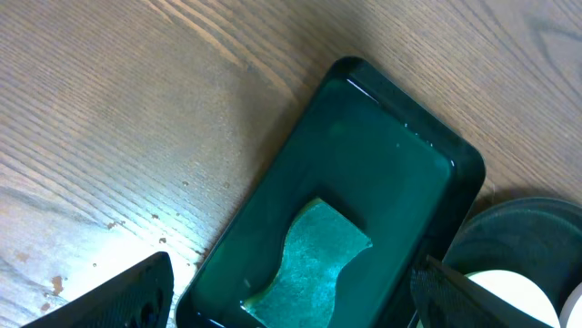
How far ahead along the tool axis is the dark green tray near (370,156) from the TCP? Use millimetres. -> The dark green tray near (370,156) is 203 mm ahead.
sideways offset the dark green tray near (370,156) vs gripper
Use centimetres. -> Probably 7.9 cm to the right.
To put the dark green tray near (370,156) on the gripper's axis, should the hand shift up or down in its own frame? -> For pointing at the dark green tray near (370,156), the required vertical shift in the tool frame is down.
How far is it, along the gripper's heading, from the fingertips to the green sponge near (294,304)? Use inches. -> 4.0 in.
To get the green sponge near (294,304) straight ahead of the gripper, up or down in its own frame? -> In the end effector's frame, pointing straight at the green sponge near (294,304) requires the gripper to move down.
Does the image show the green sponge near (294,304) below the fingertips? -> Yes.
